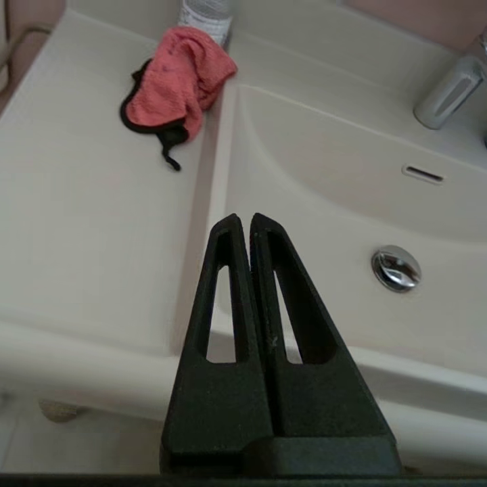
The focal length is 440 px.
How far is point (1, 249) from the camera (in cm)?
37.3
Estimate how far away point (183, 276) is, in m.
0.418
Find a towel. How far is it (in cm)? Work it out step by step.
Position in the image: (178, 84)
Opposite edges: (149, 134), (207, 33)
Apparent size = √((207 − 149)² + (134 − 33)²) = 116 px
Physical size ≈ 13.7 cm
Distance from the camera = focal length × physical size / apparent size = 440 × 13.7 / 116 = 52.0 cm
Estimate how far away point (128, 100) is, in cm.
53.2
